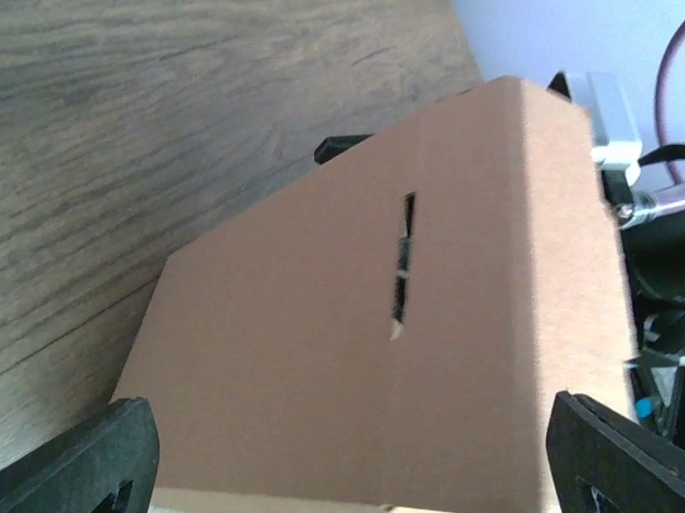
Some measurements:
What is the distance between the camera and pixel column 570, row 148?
Roughly 15 centimetres.
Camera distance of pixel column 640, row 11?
Roughly 54 centimetres.
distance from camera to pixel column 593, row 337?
Roughly 12 centimetres.
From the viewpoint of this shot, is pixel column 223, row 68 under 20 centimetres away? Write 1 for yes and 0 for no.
0
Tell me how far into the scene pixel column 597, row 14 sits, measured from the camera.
Roughly 57 centimetres.
